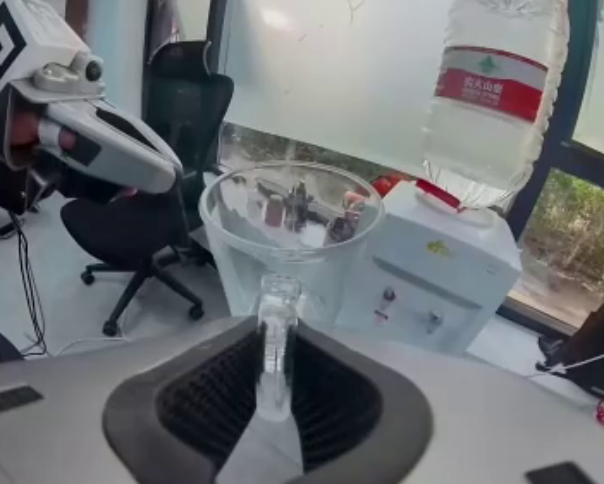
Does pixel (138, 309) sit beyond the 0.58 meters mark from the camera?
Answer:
yep
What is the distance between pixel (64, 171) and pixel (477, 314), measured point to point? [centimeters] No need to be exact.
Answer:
approximately 67 centimeters
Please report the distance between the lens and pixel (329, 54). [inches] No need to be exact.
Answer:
approximately 40 inches
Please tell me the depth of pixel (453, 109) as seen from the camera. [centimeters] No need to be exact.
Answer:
approximately 40 centimeters
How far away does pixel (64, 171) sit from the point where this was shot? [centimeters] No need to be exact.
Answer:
approximately 17 centimeters
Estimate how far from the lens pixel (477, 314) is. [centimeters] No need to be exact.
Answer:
approximately 48 centimeters
